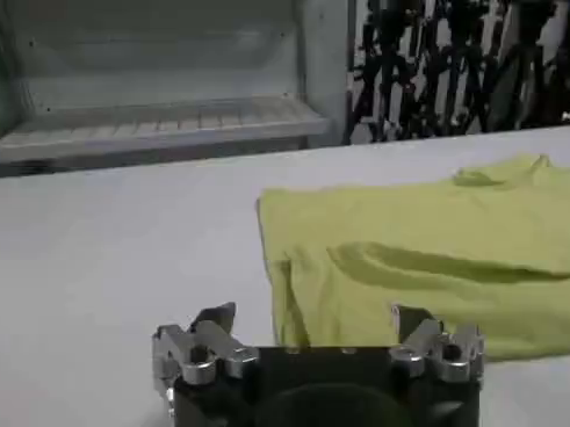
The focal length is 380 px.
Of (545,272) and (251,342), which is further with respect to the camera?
(545,272)

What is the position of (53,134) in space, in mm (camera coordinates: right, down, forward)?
(-634, -218, 1056)

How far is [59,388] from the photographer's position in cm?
23.3

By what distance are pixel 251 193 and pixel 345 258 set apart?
19.3 cm

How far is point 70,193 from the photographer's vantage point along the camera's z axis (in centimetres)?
51.4

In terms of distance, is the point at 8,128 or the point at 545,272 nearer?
the point at 545,272

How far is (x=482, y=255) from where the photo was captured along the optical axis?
342 mm

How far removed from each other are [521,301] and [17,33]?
145.5 cm

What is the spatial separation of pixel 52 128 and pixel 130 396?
1.122m

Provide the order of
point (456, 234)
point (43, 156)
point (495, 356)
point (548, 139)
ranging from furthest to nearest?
point (43, 156), point (548, 139), point (456, 234), point (495, 356)

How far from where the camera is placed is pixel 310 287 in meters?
0.305

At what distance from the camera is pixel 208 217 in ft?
1.427

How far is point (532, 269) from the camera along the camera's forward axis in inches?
12.54

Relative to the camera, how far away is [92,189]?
0.520 metres

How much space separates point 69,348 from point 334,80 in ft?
3.074

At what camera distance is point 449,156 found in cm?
60.3

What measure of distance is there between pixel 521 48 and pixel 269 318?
1.487 meters

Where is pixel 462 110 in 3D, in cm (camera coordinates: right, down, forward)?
(67.2, -38.8, 143.7)

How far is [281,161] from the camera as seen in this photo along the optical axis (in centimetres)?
60.2

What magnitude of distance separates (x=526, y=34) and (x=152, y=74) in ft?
4.214

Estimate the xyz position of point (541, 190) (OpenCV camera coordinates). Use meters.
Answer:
(0.322, -0.028, 0.473)

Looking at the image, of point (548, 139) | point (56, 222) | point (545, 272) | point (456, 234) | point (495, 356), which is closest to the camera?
point (495, 356)
